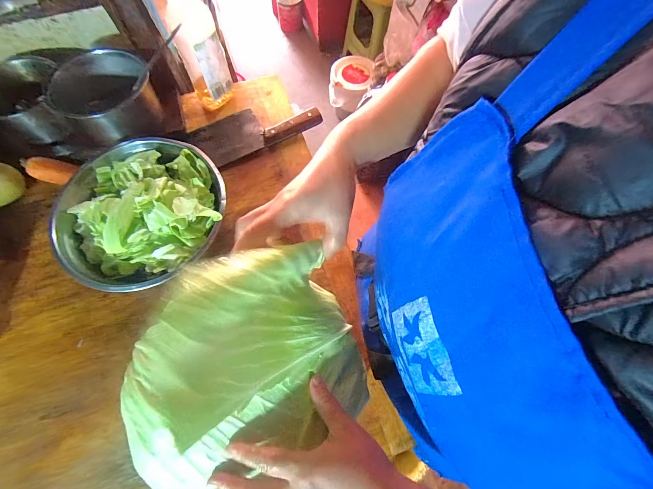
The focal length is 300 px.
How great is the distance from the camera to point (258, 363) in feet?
0.97

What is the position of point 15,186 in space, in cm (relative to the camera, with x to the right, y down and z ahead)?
(-49.1, -9.2, 47.6)

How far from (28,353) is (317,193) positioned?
466 millimetres

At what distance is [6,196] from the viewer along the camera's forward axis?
469mm

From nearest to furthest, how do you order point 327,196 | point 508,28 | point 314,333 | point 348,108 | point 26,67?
point 508,28 < point 327,196 < point 314,333 < point 26,67 < point 348,108

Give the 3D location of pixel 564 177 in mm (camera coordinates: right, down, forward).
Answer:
(110, -31, 139)

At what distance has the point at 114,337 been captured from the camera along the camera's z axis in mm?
426

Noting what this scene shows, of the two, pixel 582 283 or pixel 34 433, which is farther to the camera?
pixel 34 433

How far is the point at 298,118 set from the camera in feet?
1.80

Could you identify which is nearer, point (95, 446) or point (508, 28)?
point (508, 28)

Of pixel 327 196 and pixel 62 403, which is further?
pixel 62 403

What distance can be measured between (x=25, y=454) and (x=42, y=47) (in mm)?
630

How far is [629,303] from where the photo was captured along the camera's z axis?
113mm

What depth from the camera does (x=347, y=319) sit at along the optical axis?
0.44 metres

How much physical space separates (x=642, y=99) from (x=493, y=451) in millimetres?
180

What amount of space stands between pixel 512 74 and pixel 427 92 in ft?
0.55

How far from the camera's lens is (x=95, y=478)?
369 millimetres

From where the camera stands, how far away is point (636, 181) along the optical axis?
117 mm

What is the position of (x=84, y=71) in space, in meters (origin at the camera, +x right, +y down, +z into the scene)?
(-0.410, -0.293, 0.511)

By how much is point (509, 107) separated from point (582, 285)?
98mm

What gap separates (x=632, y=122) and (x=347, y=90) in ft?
4.91

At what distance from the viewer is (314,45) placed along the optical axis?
67.82 inches

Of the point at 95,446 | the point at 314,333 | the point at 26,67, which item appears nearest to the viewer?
the point at 314,333
